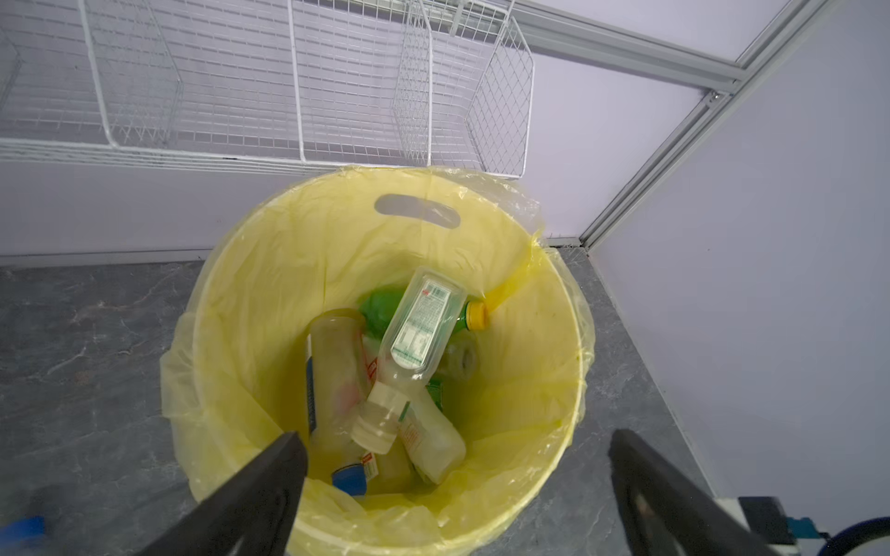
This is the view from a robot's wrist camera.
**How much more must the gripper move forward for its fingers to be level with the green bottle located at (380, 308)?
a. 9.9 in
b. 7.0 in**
a

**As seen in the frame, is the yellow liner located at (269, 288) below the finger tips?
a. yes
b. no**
b

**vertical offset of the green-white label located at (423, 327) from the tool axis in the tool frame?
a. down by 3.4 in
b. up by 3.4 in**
a

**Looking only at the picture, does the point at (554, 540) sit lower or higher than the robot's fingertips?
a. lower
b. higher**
a

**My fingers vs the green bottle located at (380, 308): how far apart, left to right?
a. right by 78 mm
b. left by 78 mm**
b

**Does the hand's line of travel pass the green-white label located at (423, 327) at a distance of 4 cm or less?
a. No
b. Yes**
a

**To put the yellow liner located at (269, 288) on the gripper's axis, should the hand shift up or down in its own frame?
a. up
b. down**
b

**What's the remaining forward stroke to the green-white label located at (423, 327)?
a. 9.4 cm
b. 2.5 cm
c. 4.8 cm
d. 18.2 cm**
d

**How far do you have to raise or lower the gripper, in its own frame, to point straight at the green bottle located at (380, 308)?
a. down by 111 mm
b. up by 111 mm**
a

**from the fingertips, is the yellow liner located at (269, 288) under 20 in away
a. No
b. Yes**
b

